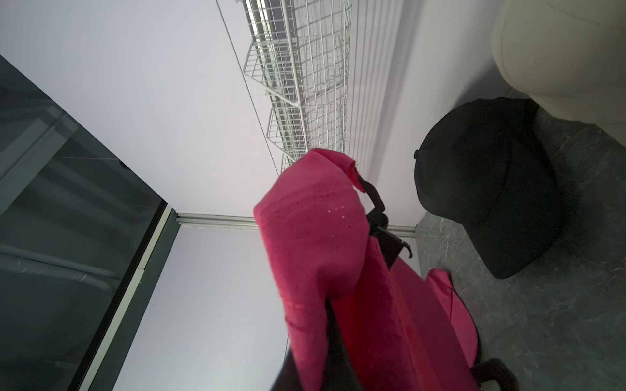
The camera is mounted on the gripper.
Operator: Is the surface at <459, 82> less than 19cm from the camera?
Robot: no
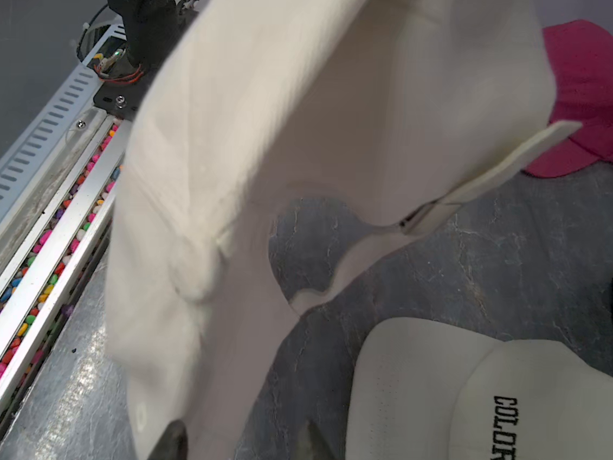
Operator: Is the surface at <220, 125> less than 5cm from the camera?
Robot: no
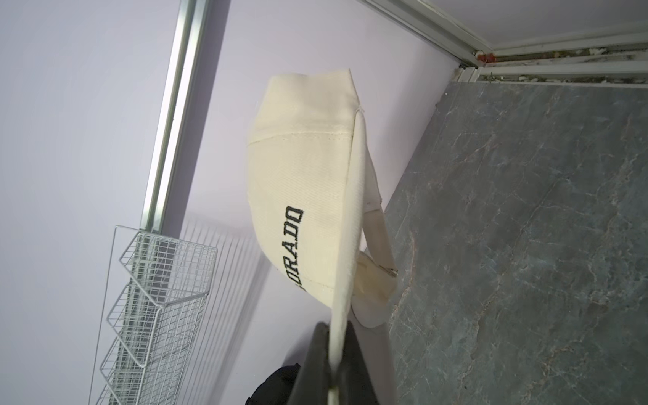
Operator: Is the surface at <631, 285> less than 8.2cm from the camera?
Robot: no
